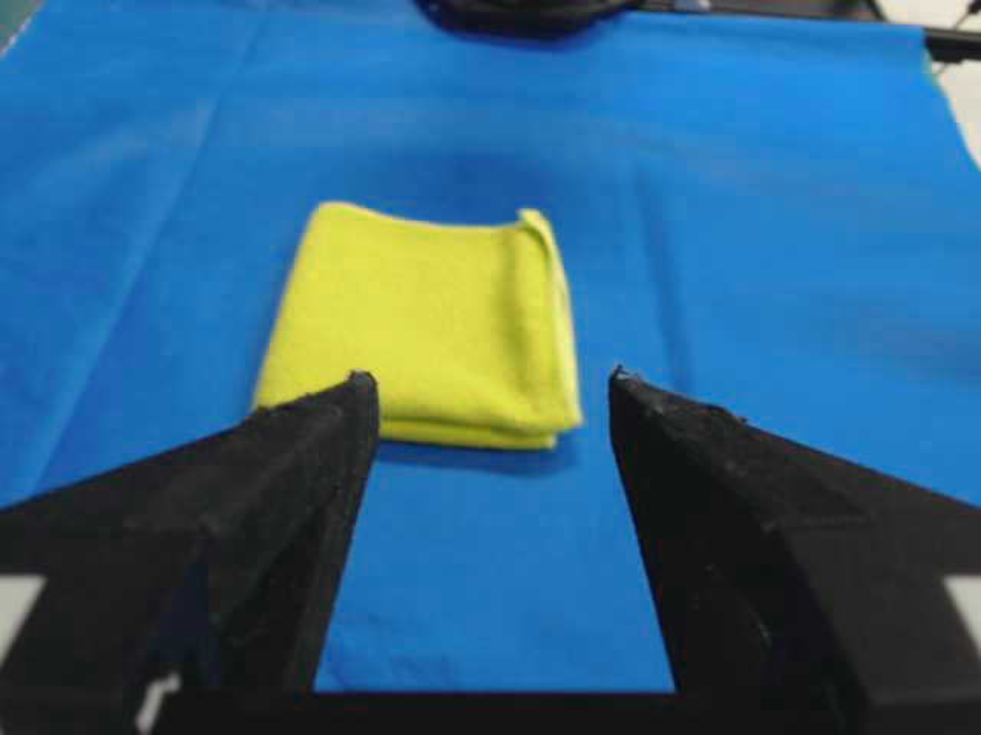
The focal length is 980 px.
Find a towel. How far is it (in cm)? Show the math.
Location: (422, 328)
Opposite edges: (274, 321), (574, 331)
Apparent size = √((574 - 274)² + (331 - 321)²) = 300 px
Actual size ≈ 14.6 cm
Distance from the camera = focal length × actual size / apparent size = 980 × 14.6 / 300 = 47.7 cm
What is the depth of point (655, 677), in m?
0.373
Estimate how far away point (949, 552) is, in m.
0.090
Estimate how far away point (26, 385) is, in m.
0.465
